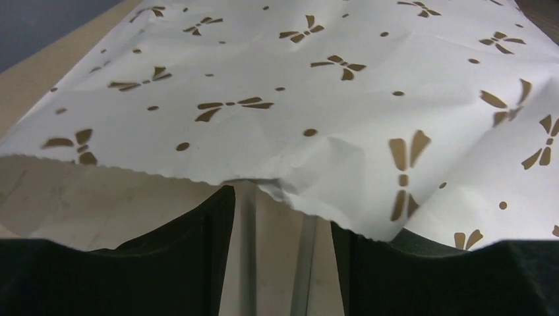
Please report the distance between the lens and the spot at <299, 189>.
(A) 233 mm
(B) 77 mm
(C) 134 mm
B
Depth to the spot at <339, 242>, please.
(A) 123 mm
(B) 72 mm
A
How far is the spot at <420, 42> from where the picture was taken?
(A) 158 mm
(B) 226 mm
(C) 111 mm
C
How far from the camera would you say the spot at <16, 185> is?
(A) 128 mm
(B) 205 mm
B
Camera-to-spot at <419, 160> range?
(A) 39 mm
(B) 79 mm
B
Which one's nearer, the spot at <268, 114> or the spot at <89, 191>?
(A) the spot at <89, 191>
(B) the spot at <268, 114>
B
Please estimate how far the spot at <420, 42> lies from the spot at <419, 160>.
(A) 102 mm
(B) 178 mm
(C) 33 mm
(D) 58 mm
D
